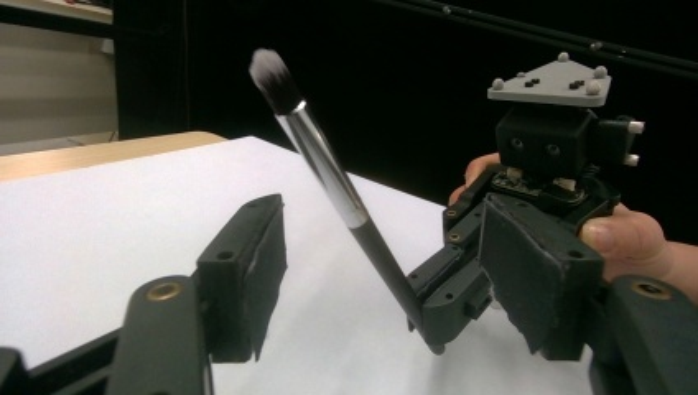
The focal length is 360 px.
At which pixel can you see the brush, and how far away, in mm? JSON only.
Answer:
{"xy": [330, 176], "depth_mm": 94}

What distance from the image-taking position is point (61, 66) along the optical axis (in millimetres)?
1360

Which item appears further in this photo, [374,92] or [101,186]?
[374,92]

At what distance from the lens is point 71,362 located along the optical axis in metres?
0.056

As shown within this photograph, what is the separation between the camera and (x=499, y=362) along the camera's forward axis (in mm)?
257

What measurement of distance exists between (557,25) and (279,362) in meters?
1.075

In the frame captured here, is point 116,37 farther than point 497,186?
Yes

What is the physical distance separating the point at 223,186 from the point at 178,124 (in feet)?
3.849

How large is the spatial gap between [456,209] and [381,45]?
1.032 meters

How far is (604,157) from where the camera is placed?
0.175 m

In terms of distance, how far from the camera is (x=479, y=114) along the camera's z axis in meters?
1.048

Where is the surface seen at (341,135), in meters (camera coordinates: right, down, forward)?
(-0.028, -0.217, 1.256)

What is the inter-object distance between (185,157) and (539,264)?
18.05 inches

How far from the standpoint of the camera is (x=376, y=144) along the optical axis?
3.970 feet

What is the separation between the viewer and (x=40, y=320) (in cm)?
19.3

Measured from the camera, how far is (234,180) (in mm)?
425

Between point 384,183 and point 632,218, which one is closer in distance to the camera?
point 632,218

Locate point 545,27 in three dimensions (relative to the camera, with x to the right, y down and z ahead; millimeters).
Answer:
(518, -450, 935)
